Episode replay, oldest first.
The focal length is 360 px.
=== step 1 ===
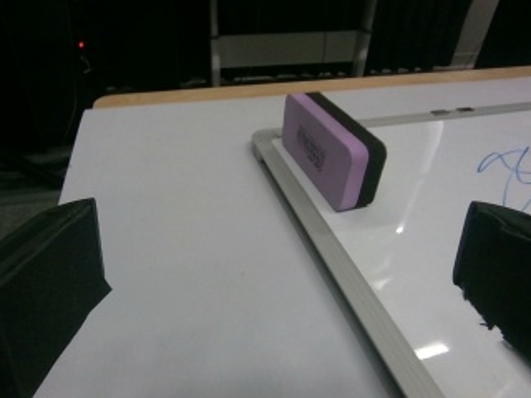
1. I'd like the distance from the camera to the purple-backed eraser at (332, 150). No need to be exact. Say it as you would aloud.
two hundred fifty-three millimetres
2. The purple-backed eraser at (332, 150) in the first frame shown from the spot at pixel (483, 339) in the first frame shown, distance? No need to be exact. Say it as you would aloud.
one hundred thirty-nine millimetres
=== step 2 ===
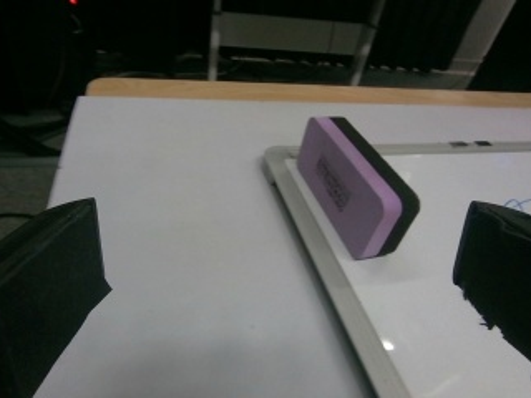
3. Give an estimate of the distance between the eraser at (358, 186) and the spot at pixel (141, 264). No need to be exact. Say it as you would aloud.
one hundred forty-six millimetres
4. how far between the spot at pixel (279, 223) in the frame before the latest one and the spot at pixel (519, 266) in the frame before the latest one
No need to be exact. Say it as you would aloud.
one hundred ninety-four millimetres
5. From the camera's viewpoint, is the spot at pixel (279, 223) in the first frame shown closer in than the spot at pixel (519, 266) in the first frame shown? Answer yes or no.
no
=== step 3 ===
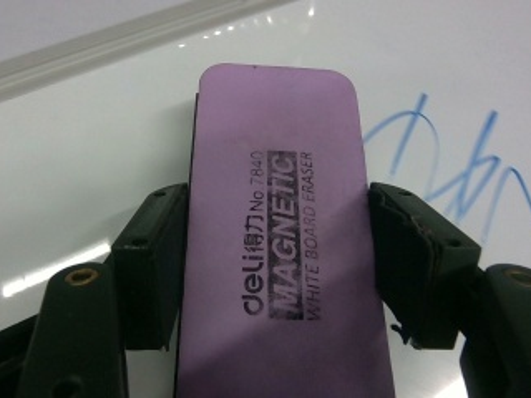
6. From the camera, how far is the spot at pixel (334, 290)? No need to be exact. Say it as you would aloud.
eighty-two millimetres
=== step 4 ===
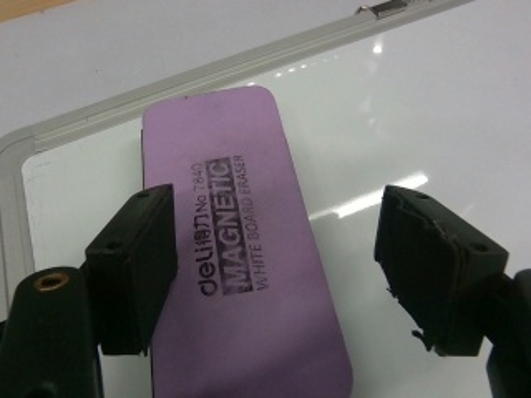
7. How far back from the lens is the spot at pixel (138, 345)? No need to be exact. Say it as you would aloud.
seventy-one millimetres
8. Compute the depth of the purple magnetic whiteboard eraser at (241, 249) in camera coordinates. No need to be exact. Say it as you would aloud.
ninety-seven millimetres
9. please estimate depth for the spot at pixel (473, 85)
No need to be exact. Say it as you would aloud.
one hundred seventy-four millimetres
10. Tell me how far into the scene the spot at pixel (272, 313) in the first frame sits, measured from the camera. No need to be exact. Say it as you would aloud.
two hundred four millimetres
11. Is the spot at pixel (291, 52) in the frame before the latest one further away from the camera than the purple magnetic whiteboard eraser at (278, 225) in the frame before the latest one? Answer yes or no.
yes
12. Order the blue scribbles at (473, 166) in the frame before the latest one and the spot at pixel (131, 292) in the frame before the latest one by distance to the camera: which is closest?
the spot at pixel (131, 292) in the frame before the latest one
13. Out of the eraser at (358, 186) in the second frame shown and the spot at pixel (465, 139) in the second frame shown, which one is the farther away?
the spot at pixel (465, 139) in the second frame shown
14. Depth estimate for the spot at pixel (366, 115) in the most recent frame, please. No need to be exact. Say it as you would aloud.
one hundred sixty-six millimetres
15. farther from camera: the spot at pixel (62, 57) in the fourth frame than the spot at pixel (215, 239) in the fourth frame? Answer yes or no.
yes
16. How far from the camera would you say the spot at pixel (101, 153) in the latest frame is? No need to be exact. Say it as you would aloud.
one hundred fifty-eight millimetres
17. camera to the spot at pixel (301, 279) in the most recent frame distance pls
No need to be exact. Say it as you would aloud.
ninety-four millimetres
